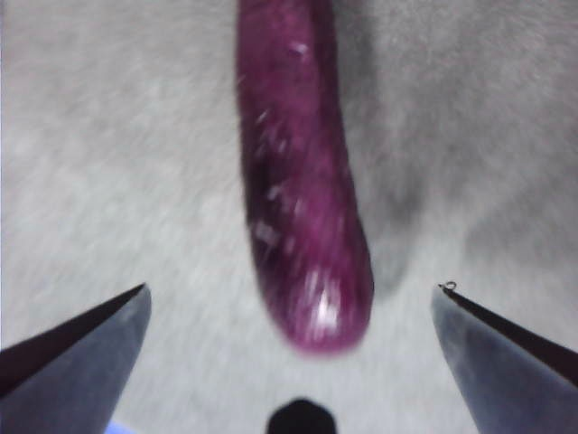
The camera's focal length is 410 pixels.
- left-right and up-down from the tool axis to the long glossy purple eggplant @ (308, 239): 0.2 in to the right, then 0.8 in up
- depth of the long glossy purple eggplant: 5.1 in
